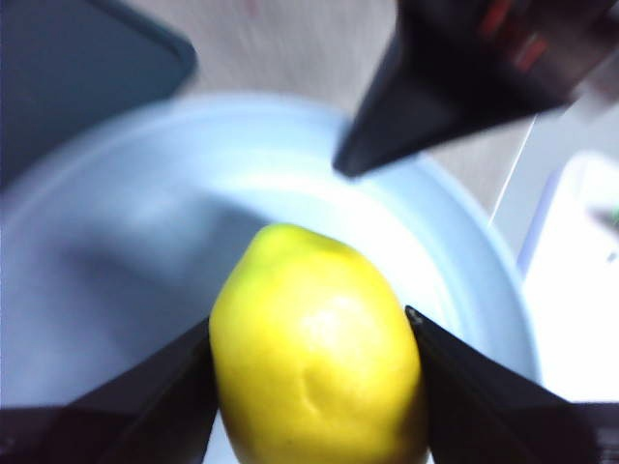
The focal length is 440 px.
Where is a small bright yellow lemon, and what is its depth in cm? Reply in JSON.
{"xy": [318, 349], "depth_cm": 9.1}
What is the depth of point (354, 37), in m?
0.368
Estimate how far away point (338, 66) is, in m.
0.356
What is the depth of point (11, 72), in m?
0.312
